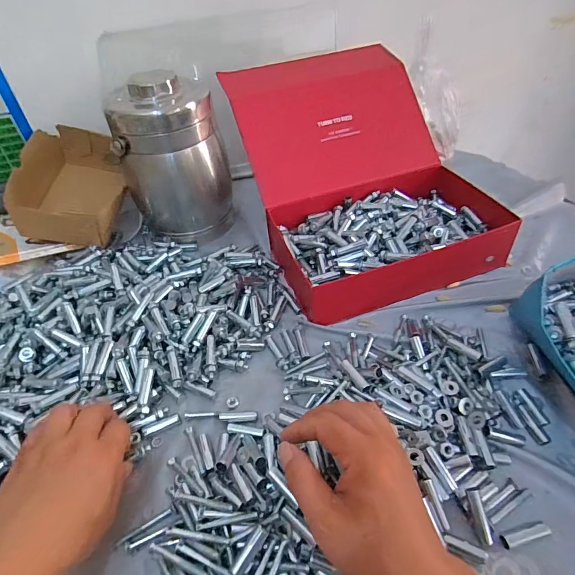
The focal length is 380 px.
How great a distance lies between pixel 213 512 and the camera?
33.2cm

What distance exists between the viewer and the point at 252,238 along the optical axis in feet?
2.097

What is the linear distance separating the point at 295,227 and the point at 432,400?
1.004 ft

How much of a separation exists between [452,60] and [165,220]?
4.289 feet

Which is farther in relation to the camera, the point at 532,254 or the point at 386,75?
the point at 386,75

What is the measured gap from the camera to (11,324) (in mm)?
485

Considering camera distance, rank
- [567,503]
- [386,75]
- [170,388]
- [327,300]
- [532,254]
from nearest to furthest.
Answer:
[567,503] < [170,388] < [327,300] < [532,254] < [386,75]

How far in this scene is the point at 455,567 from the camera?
245 millimetres

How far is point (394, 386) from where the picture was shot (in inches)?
15.59

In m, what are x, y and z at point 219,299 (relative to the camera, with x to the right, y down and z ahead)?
(-0.092, 0.016, 0.514)

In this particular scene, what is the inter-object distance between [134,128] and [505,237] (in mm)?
514

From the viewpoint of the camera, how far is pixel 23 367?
0.455m

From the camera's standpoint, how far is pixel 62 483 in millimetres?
289

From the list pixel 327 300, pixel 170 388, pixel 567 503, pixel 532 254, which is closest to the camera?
pixel 567 503

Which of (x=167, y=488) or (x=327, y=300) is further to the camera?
(x=327, y=300)

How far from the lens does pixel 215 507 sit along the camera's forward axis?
33.5 centimetres

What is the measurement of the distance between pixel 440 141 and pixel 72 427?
719 mm

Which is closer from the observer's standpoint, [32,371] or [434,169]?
[32,371]

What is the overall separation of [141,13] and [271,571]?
2.634 ft

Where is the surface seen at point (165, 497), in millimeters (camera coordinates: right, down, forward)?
(-115, 197, 359)

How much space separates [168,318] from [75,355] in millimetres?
126

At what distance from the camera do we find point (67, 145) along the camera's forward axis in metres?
0.673

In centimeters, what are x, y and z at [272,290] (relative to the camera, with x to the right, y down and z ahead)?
(-2.1, 0.4, 53.6)
